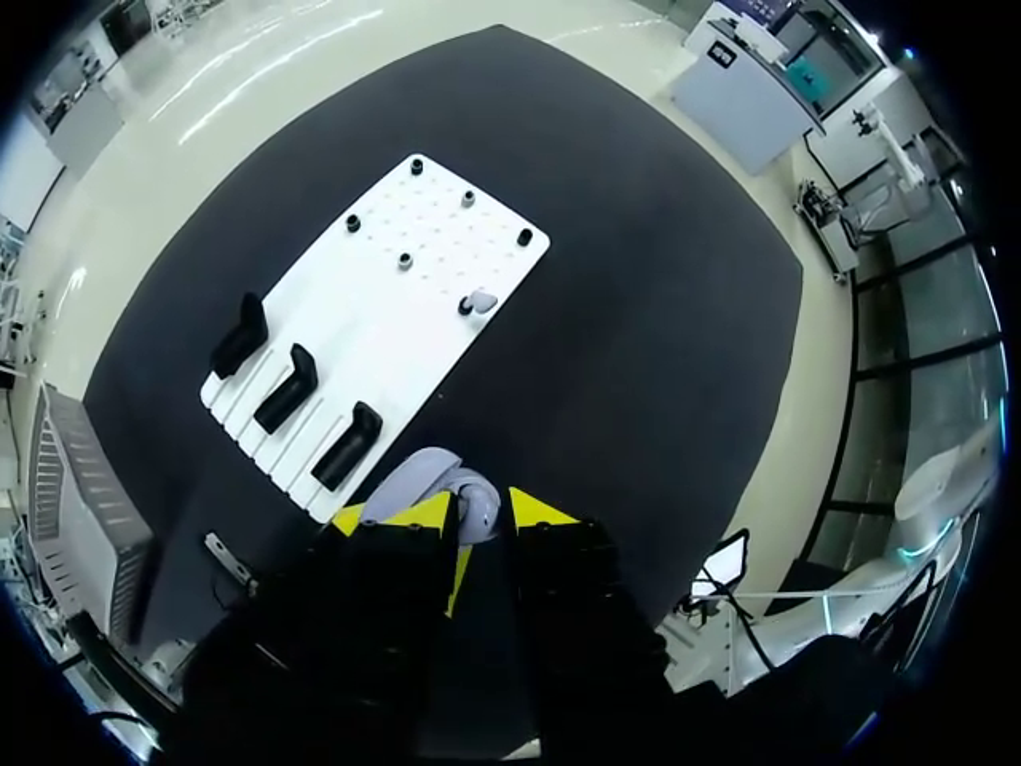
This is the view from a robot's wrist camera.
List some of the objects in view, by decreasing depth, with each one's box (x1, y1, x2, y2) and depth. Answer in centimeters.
1. white pegboard tray: [201, 155, 550, 522], 24.4 cm
2. black angled handle: [311, 402, 383, 492], 21.0 cm
3. black angled handle: [211, 292, 268, 380], 20.2 cm
4. black angled handle: [254, 343, 317, 434], 19.7 cm

